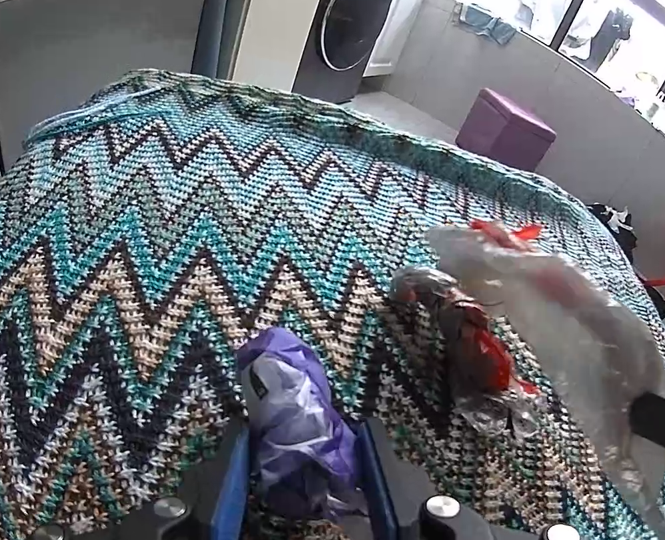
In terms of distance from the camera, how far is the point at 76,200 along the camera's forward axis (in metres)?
0.194

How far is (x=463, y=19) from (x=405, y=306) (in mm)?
2165

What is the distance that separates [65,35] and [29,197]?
0.645 metres

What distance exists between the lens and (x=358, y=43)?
5.050 ft

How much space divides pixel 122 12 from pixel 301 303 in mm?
811

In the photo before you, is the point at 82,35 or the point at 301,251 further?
the point at 82,35

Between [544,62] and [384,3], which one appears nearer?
[384,3]

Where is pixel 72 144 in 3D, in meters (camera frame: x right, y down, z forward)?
(-0.173, -0.092, 0.229)

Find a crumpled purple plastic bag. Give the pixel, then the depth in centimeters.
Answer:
(295,407), 11.0 centimeters

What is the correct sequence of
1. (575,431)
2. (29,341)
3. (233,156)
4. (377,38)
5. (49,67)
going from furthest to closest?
(377,38) → (49,67) → (233,156) → (575,431) → (29,341)

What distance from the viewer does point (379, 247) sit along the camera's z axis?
249 millimetres

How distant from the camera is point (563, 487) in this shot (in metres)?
0.166

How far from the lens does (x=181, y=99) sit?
0.314 m

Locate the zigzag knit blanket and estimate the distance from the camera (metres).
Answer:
(79, 287), 0.158 metres

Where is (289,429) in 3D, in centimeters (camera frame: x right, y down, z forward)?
(-1.2, 4.4, 10.7)

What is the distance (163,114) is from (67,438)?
254 mm

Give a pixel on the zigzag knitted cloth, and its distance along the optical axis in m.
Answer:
(45, 287), 0.151 m

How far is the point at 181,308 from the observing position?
6.70 inches

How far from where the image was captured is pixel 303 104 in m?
0.356

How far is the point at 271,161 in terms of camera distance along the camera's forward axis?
0.925 feet
